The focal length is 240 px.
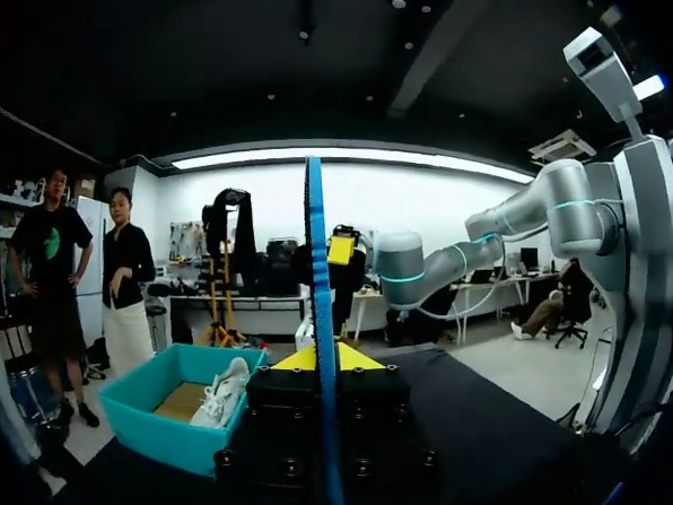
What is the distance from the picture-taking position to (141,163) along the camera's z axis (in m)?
2.40

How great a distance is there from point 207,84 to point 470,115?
3.82m

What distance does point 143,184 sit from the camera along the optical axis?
99.33 inches

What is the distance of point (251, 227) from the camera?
85.05 inches

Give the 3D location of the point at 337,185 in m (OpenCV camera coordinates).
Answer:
(0.011, -0.926, 3.233)

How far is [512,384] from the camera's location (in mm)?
1448

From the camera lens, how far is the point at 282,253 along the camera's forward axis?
266.5 cm

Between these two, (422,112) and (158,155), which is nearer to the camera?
(158,155)

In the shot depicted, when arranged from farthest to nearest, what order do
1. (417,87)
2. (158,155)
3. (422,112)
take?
(422,112), (158,155), (417,87)

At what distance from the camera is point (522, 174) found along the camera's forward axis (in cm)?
321.0

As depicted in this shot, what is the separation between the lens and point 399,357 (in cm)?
84.4

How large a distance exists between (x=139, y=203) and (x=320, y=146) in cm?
266.9

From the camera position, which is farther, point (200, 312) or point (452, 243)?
point (452, 243)

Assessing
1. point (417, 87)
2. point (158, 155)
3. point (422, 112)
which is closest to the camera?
point (417, 87)

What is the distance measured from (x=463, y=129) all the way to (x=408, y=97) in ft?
4.79

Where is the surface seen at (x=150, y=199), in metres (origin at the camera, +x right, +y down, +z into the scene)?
(-2.801, -0.810, 2.742)

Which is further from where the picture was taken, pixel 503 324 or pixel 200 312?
pixel 503 324

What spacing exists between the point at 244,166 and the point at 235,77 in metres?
1.35

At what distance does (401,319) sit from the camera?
2.31 m

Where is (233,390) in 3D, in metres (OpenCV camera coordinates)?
(-0.226, 0.305, 0.427)

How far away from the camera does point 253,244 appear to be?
7.067 ft

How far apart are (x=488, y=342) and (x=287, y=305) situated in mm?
2744

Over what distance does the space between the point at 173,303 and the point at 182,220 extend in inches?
47.74
